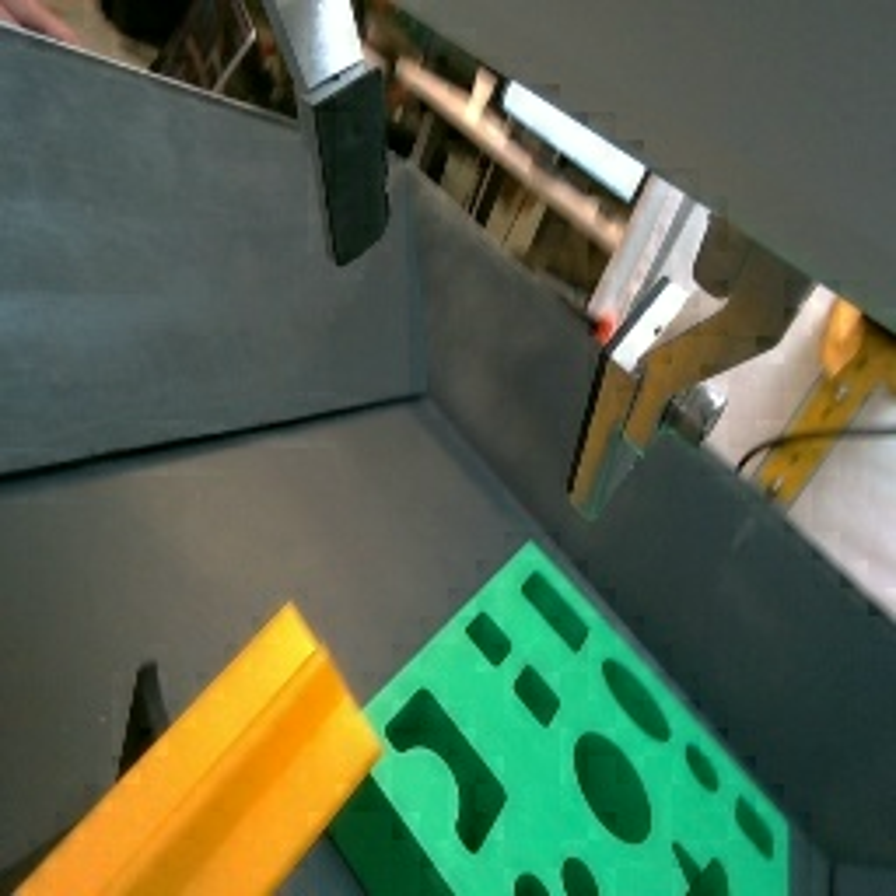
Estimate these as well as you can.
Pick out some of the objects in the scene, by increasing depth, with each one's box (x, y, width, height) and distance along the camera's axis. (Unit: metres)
black plastic part: [304, 63, 84, 203]; 0.143 m
yellow plastic block: [18, 606, 364, 290]; 0.166 m
black plastic part: [119, 662, 49, 115]; 0.208 m
green shape sorting block: [332, 546, 459, 350]; 0.310 m

